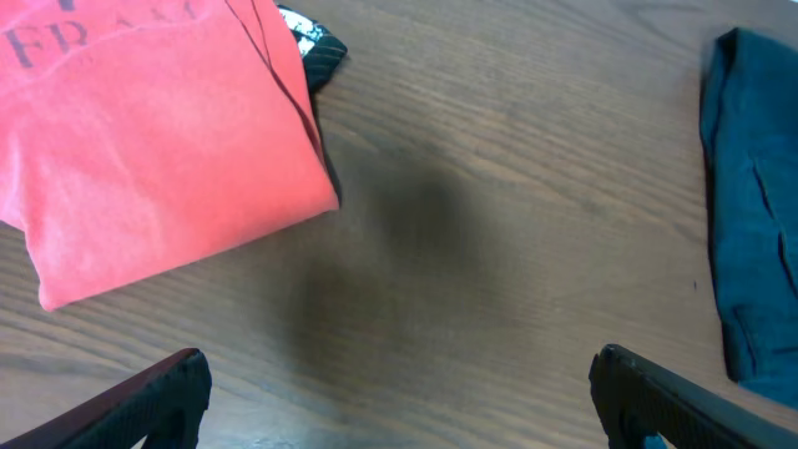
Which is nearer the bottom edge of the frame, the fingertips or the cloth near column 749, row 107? the fingertips
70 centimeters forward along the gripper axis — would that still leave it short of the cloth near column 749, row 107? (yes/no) no
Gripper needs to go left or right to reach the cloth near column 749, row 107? right
